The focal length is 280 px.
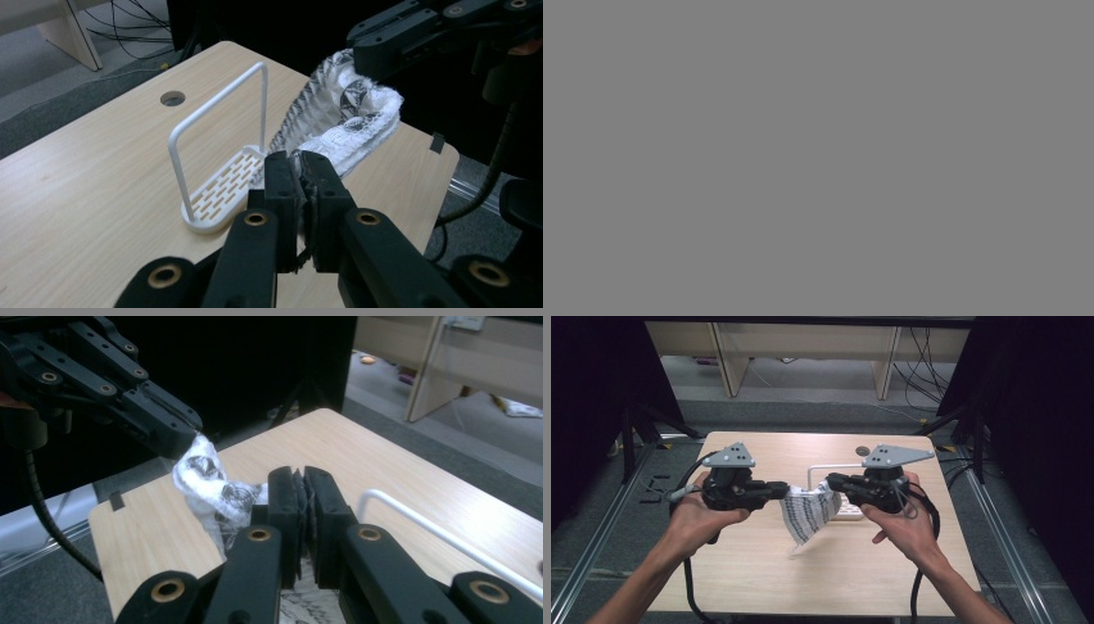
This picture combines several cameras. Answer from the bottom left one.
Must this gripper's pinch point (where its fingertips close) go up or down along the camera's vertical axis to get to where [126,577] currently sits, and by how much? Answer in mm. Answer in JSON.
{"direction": "down", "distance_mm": 148}

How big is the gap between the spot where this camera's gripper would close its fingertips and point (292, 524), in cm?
3.6

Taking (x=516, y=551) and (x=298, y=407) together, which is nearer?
(x=516, y=551)

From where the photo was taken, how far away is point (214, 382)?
1268 millimetres

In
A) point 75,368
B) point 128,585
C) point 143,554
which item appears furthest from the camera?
point 143,554

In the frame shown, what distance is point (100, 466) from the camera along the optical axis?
1224mm

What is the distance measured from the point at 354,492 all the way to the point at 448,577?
192mm

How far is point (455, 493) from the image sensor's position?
0.493 meters

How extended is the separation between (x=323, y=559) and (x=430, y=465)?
56.2 cm

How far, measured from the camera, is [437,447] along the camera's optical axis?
5.178 ft

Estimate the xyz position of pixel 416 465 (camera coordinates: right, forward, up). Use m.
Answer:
(0.293, 0.553, 0.011)

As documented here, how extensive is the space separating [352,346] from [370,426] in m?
0.566

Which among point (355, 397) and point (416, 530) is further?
point (355, 397)

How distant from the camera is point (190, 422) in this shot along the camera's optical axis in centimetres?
14.8

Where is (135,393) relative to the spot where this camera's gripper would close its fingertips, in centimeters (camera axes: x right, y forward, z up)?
(-7.6, 2.6, 4.7)

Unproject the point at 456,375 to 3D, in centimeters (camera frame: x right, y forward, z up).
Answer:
(96.9, 143.3, 49.5)

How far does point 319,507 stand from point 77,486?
4.694ft

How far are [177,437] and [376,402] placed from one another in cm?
204.3

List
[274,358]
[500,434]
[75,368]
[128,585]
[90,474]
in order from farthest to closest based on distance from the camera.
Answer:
[500,434]
[274,358]
[90,474]
[128,585]
[75,368]

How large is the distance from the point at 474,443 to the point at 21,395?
6.411 feet

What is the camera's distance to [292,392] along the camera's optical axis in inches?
62.32

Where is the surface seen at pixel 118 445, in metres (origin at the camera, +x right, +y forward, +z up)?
(-0.670, 1.222, 0.115)

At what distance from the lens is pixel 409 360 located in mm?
1588

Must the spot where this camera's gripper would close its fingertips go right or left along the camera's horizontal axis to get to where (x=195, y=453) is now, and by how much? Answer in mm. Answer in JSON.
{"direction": "left", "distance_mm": 48}

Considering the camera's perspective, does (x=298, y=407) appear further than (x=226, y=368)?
Yes

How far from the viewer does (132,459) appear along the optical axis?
4.276ft

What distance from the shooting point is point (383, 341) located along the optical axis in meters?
1.665
